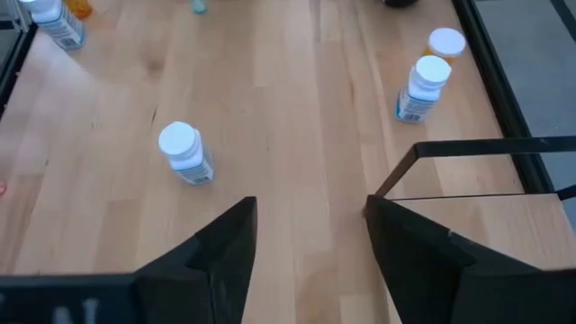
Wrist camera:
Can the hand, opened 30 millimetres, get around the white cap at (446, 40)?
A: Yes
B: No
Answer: B
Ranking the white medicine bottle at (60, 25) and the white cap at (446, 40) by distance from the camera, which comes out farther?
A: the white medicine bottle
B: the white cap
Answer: A
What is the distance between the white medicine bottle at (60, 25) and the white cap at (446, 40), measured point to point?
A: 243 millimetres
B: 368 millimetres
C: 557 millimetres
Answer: C
